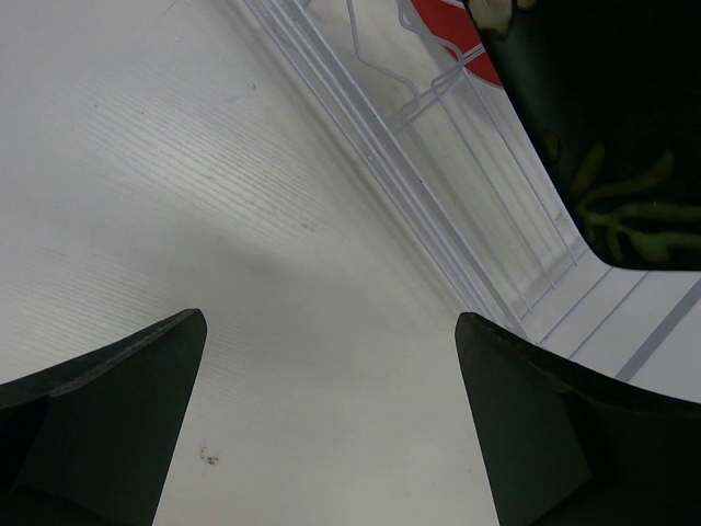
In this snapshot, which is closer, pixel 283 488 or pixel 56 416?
pixel 56 416

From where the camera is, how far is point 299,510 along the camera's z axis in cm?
34.5

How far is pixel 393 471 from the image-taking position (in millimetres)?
368

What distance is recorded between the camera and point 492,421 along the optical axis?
0.115m

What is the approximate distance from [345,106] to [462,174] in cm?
11.1

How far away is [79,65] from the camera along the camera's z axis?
0.841ft

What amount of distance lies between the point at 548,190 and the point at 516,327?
12.6 centimetres

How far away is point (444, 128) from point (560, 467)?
301mm

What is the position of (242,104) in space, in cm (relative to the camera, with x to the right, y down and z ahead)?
(-7.0, -11.2, 28.8)

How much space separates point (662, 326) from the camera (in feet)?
1.471

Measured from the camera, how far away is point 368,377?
1.141 ft

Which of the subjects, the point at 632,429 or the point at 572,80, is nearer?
the point at 632,429

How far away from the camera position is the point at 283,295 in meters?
0.316

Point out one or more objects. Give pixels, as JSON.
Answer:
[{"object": "clear dish rack", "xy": [437, 197]}]

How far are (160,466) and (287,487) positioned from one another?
252 millimetres

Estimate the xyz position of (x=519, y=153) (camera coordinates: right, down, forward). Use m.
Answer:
(0.148, -0.099, 0.365)

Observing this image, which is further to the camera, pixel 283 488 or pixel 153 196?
pixel 283 488

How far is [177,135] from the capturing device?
0.279 m
